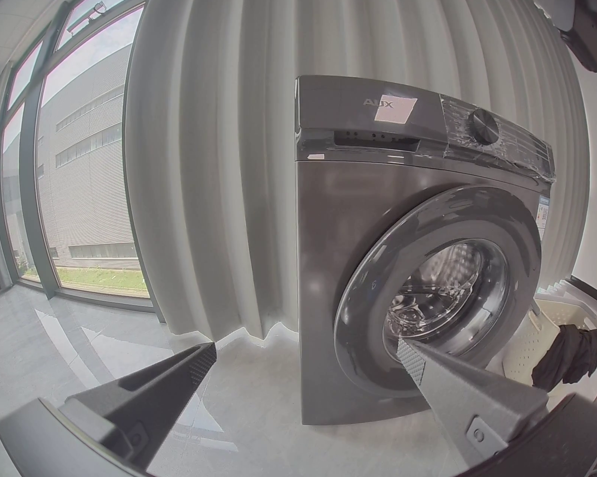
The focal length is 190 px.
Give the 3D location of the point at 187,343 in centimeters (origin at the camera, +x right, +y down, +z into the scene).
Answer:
(-53.9, 50.5, 78.6)

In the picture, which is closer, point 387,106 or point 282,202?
point 387,106

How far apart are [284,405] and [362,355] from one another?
452mm

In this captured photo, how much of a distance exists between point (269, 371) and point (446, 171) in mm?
833

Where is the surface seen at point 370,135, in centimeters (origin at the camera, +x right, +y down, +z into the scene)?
(9.2, -13.5, 22.7)

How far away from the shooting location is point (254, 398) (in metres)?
0.552

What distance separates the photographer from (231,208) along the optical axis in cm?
67.1

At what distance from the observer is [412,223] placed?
0.231 metres

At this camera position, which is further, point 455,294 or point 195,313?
point 195,313

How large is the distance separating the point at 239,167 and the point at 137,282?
1186mm

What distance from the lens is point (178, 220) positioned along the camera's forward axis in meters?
0.654

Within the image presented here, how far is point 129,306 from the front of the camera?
3.222 ft

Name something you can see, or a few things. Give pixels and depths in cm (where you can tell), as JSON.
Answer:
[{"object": "tall window", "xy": [86, 183]}, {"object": "machine", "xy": [362, 206], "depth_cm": 26.1}]

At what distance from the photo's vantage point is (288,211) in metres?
0.681

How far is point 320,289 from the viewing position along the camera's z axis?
301 mm

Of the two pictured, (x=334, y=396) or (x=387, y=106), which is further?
(x=334, y=396)

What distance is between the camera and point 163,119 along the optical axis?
22.84 inches

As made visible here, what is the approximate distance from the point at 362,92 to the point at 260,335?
909mm
